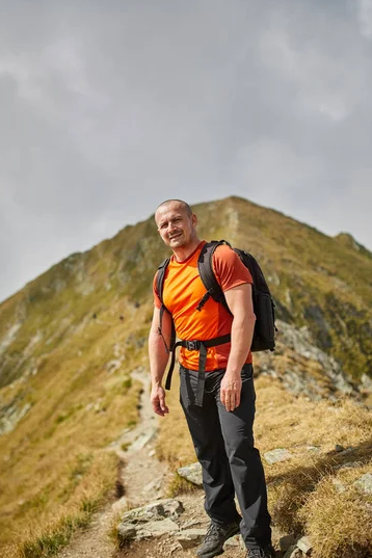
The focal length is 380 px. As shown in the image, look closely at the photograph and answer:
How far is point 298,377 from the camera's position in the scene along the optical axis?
59.6 feet

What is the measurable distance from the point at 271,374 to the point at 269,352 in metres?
4.23

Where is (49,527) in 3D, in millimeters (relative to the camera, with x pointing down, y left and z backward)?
(5298, 2914, -7985)

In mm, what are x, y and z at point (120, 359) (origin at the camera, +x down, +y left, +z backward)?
(8981, 7390, -42550)

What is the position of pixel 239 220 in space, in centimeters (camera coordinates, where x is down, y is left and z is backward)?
(-1029, -950, -6811)

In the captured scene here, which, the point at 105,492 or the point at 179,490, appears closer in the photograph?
the point at 179,490

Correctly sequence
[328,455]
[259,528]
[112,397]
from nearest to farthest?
1. [259,528]
2. [328,455]
3. [112,397]

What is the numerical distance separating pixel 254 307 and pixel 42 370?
71.4 m

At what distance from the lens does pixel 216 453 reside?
17.4 feet

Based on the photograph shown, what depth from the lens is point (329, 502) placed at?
4.45 metres

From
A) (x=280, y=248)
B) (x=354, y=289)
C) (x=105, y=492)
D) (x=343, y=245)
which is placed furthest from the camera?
(x=343, y=245)

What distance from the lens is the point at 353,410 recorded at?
831 centimetres

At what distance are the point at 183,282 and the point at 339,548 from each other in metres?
3.46

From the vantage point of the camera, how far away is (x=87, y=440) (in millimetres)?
18077

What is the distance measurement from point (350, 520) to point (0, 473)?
3637cm

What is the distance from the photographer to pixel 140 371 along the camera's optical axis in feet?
102

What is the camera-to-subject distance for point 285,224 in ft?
234

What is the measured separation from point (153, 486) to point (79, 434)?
12939 mm

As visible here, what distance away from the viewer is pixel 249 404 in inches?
187

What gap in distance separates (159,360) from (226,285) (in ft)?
5.90

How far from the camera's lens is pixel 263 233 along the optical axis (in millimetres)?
61197

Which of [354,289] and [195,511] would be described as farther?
[354,289]
